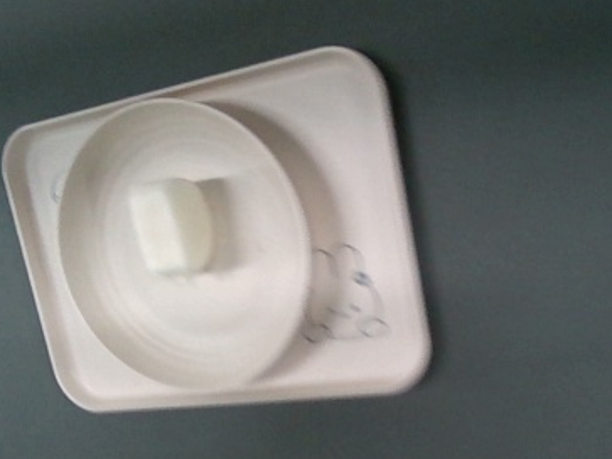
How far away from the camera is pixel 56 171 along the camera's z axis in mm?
507

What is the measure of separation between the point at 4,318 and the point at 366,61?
359 mm

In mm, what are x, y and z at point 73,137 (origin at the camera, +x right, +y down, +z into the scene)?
(-165, -65, 496)

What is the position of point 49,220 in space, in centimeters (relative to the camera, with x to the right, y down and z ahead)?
(-19.0, -0.6, 51.6)

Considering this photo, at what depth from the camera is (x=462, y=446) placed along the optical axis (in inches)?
15.85

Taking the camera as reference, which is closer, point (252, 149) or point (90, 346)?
point (252, 149)

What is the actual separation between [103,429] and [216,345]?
0.437 ft

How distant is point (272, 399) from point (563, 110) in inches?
10.53

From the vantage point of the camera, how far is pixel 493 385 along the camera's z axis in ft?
1.28

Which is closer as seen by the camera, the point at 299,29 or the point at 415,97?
the point at 415,97

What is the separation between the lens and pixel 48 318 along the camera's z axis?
1.698 feet

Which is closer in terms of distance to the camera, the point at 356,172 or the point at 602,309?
the point at 602,309

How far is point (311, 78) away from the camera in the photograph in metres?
0.41

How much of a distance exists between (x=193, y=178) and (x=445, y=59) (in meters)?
0.19

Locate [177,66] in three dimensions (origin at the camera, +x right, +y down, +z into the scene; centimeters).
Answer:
(-8.3, -10.7, 45.4)

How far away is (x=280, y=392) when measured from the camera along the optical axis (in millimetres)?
450

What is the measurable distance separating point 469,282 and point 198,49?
23.2cm

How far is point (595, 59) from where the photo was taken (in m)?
0.35

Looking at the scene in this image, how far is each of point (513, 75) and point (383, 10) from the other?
8.6 cm

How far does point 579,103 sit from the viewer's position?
0.35 m

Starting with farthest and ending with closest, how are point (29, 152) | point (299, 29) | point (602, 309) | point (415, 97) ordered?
point (29, 152) > point (299, 29) > point (415, 97) > point (602, 309)

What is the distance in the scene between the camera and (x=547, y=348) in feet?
1.23

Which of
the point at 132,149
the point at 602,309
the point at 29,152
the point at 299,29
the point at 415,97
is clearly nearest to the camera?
the point at 602,309
